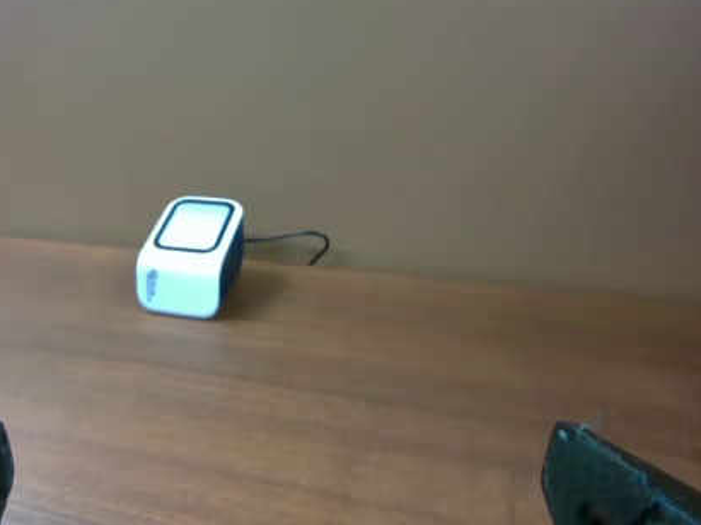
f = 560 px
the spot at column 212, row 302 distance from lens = 53.1 cm
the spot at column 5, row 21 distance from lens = 59.4 cm
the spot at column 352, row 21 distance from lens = 56.2 cm
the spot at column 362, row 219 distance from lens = 65.1 cm
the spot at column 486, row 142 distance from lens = 60.0 cm
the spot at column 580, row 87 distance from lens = 56.8 cm
